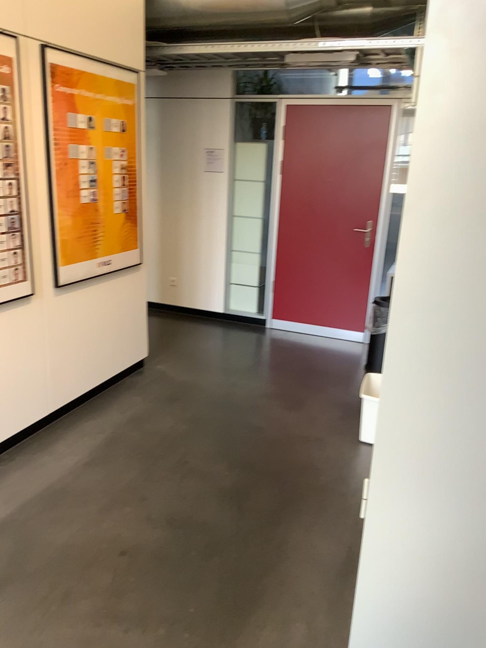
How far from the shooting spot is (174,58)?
4.46m

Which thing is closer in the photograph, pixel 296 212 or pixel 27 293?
pixel 27 293

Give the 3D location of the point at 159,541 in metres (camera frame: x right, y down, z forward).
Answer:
(-0.36, 0.98, 2.34)

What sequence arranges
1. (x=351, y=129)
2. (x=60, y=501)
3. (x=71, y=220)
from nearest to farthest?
1. (x=60, y=501)
2. (x=71, y=220)
3. (x=351, y=129)

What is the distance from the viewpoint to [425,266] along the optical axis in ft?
3.04

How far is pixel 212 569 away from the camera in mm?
2197

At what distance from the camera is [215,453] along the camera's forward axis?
10.1 ft

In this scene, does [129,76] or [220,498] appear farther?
[129,76]

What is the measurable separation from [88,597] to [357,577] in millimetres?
1271

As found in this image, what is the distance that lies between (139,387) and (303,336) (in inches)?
69.1

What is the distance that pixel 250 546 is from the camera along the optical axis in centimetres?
234

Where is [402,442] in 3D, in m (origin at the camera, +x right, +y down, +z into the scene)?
(0.30, 0.24, 1.02)

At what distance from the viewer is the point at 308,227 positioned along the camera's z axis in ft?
16.4

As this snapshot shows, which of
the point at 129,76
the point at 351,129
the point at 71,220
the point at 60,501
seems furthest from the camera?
the point at 351,129

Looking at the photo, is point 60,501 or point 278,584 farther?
point 60,501

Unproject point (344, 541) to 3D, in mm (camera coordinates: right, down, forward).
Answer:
(457, 1006, 2408)

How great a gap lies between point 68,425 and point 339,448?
165cm

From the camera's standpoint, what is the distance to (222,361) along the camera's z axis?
4.39 m

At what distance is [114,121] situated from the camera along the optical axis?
3.44 m

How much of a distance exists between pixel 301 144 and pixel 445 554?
4353 millimetres

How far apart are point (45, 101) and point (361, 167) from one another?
2.86 m

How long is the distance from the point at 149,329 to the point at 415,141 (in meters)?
4.08

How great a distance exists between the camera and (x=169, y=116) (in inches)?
194
